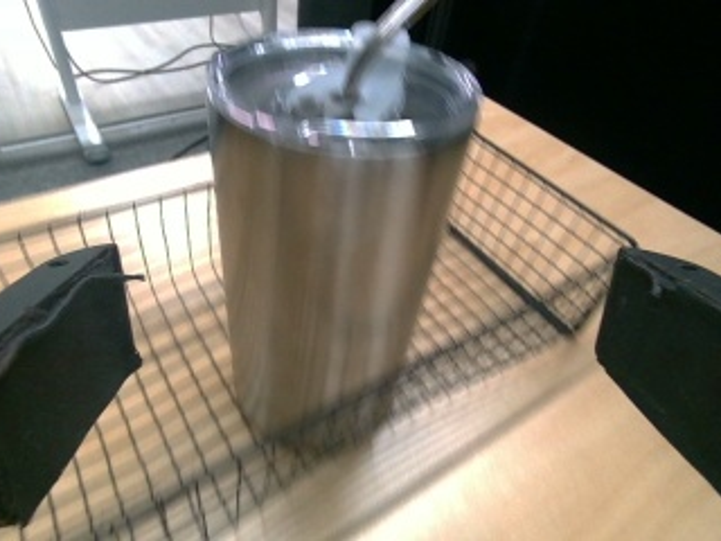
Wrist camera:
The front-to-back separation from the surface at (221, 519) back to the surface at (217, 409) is 0.036 m.
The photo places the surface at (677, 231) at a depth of 0.413 m.
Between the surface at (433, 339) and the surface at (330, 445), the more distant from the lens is the surface at (433, 339).
